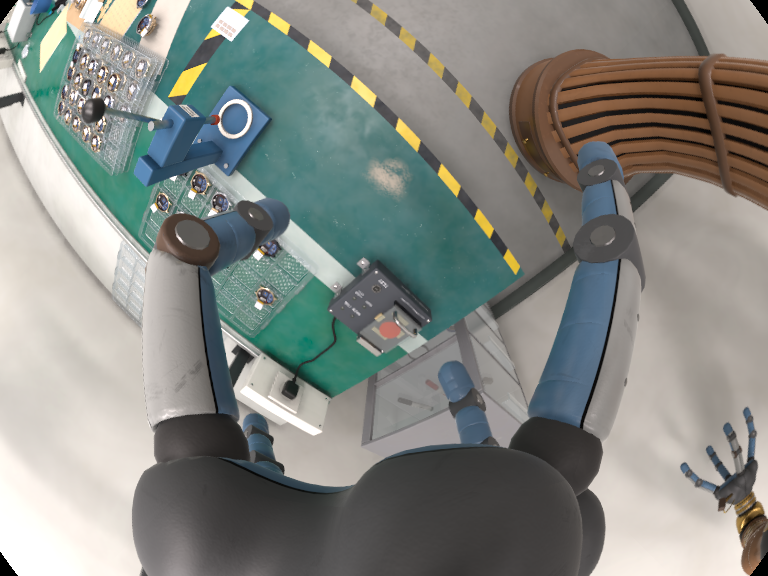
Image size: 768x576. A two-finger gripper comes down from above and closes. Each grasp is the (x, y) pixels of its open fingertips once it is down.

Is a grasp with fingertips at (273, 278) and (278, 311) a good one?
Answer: Yes

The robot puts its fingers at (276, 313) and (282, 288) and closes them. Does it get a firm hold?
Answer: No

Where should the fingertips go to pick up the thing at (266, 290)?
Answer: [[251, 301], [282, 292]]

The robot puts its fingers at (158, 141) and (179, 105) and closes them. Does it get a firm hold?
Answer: Yes

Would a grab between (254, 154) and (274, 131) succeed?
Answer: No

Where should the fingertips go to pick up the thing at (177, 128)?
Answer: [[146, 142], [173, 181]]

